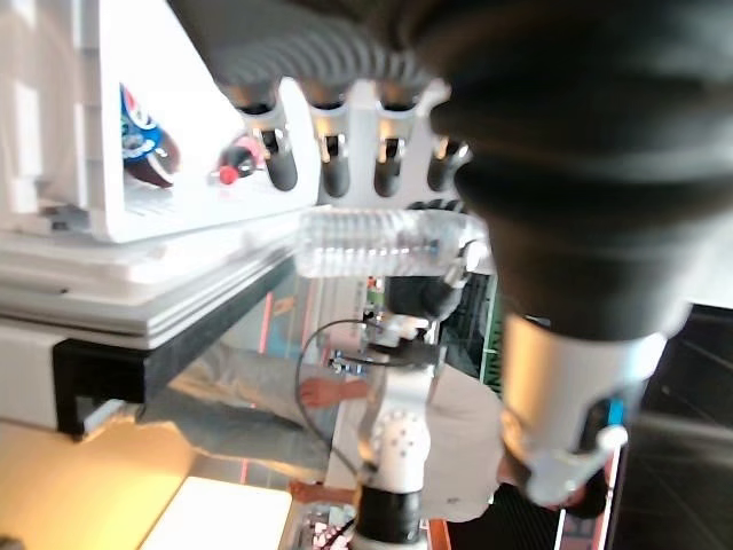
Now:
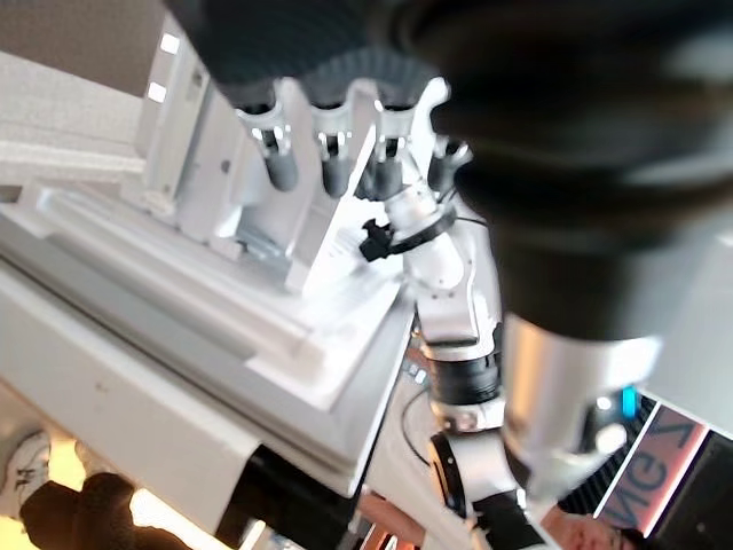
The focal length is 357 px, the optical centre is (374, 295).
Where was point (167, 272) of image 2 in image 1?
out of view
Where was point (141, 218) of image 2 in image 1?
out of view
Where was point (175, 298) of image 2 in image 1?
out of view
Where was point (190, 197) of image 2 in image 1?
out of view
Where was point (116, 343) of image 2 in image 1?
out of view
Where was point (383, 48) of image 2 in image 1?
on the gripper
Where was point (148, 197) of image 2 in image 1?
out of view
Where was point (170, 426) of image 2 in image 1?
out of view
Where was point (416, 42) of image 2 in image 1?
on the gripper
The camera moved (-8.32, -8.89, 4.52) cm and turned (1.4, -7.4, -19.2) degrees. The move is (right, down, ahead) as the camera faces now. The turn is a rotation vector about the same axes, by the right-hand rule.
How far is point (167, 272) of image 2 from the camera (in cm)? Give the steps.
Same point in image 1: out of view, so can't triangulate
Depth by eye ≈ 22.1 cm
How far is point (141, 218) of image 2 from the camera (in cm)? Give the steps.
Same point in image 1: out of view, so can't triangulate
Depth by eye ≈ 26.1 cm
